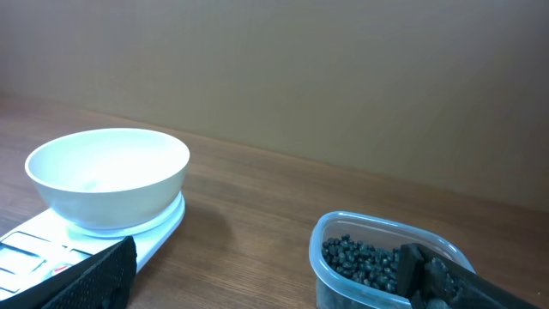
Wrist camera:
Which side of the fingers is the bowl at column 105, row 172 on, and how far over? Use a full sentence. Answer: Centering the tool tip on the bowl at column 105, row 172 calls for a sideways translation of 233 mm left.
Please find the distance between the scale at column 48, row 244 and the gripper's fingertips. Use a full sentence. Answer: Right now, the scale is 318 mm from the gripper tips.
How much more must the gripper move forward for its fingers to be level with the bowl at column 105, row 172? Use a full sentence. Answer: The axial distance from the jaws to the bowl at column 105, row 172 is 266 mm.
